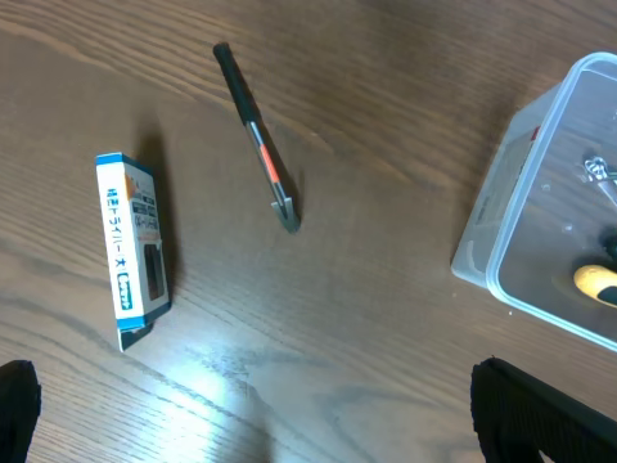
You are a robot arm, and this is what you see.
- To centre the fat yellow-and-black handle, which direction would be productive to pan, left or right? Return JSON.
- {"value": "right"}
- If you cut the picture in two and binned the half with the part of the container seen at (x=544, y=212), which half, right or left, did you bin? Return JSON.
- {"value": "right"}
